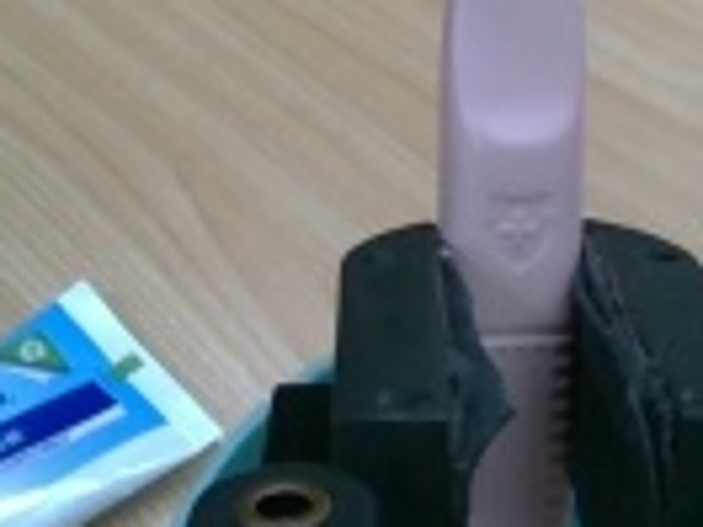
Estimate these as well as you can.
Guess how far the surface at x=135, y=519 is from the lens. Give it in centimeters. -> 25.3 cm
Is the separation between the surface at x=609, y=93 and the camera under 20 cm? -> no
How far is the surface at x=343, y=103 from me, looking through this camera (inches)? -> 12.7 in
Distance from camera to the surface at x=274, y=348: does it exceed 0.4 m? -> no
